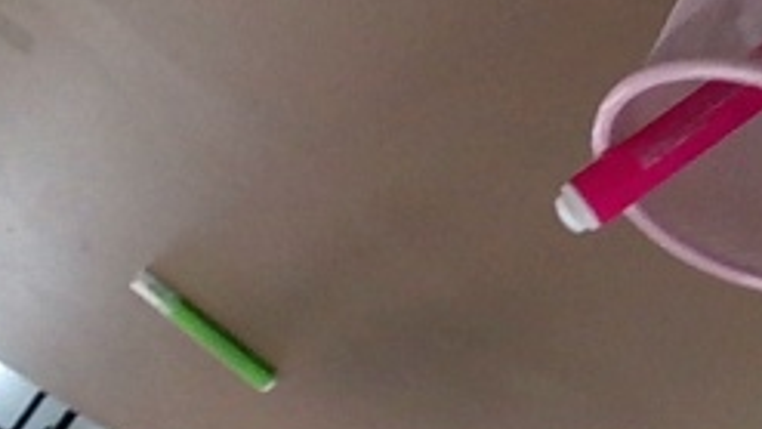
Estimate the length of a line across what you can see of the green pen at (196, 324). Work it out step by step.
Physical span ≈ 12.7 cm
Endpoints: (136, 276), (271, 384)
Apparent span = √((271 − 136)² + (384 − 276)²) = 173 px
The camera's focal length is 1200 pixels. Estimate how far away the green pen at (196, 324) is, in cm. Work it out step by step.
Depth = focal length × physical span ÷ apparent span = 1200 × 12.7 ÷ 173 = 88.1 cm
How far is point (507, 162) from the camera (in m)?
0.537
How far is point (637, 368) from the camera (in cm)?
63.3
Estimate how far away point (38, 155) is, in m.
0.783
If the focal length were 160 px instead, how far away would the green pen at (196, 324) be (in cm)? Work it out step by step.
Depth = focal length × physical span ÷ apparent span = 160 × 12.7 ÷ 173 = 11.7 cm
